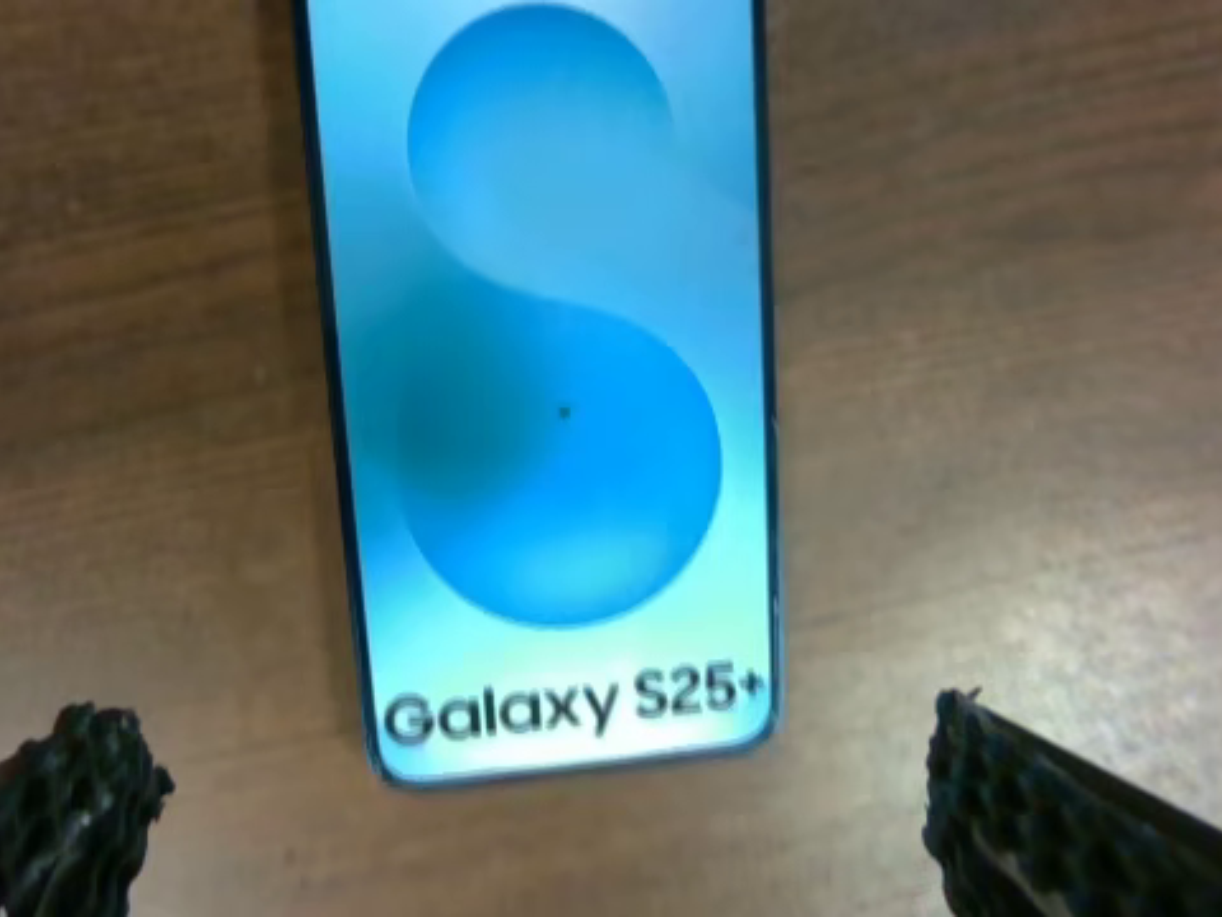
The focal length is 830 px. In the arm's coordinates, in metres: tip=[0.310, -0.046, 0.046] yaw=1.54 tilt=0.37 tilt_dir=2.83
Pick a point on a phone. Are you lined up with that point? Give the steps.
Phone: at (540, 240)
Going straight down, the gripper lands at: (510, 624)
Gap right in the image ≈ 0.005 m
Gap up in the image ≈ 0.066 m
Image right, in the arm's axes = (cos(yaw), sin(yaw)) = (cos(1.54), sin(1.54)) = (0.031, 1.000)
Image up, in the arm's axes = (-sin(yaw), cos(yaw)) = (-1.000, 0.031)
Move = gap right * image right + gap up * image up = 0.005 * (0.031, 1.000) + 0.066 * (-1.000, 0.031) = (-0.066, 0.007) m
Goal = tip + move = (0.310, -0.046) + (-0.066, 0.007) = (0.244, -0.039) m
Distance to move = sqrt((-0.066)^2 + 0.007^2) = 0.066 m
Lined up (within 0.02 m)? 0.066 >= 0.02, so no
